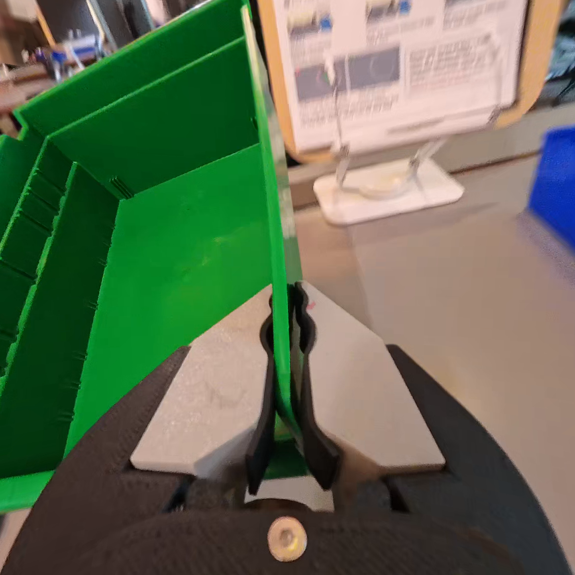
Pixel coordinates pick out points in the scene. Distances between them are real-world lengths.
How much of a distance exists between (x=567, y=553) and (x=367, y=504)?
0.273m

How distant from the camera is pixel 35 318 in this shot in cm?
22.5

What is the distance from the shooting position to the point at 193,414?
72mm

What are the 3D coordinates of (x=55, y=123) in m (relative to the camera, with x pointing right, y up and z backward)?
(-0.192, 0.134, -0.282)

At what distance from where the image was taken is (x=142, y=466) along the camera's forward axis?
0.061 metres

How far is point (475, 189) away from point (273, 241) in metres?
0.549

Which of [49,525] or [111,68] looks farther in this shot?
[111,68]

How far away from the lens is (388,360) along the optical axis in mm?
89

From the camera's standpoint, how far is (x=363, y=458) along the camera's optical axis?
0.062 m

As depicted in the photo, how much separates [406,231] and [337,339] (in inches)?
17.33

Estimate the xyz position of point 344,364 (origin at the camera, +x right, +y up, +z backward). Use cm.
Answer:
(1.6, -2.1, -8.7)

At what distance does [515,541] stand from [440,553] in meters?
0.015

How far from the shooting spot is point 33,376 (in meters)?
0.211

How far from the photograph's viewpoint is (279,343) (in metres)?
0.107

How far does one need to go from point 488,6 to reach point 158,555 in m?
0.554

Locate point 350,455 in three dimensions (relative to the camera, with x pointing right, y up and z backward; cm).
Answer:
(1.3, -3.5, -6.4)

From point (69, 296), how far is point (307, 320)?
230 mm

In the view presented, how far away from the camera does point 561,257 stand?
40.4 cm

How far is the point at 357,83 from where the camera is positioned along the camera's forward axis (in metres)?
0.411
